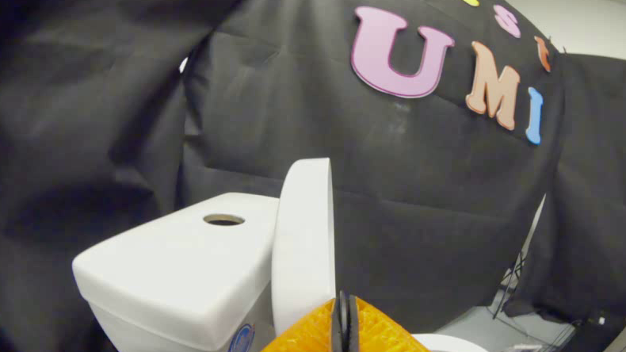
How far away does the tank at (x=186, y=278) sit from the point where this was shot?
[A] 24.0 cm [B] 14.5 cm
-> [B]
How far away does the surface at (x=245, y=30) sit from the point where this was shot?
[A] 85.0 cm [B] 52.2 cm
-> [B]
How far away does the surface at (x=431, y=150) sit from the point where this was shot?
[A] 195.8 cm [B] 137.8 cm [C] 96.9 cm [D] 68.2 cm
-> [D]
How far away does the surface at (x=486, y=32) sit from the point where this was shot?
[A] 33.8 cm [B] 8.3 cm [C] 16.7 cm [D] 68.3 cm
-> [D]
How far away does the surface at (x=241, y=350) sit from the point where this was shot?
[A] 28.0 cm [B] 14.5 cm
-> [B]
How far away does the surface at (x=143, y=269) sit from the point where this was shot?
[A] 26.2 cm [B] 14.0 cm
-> [B]
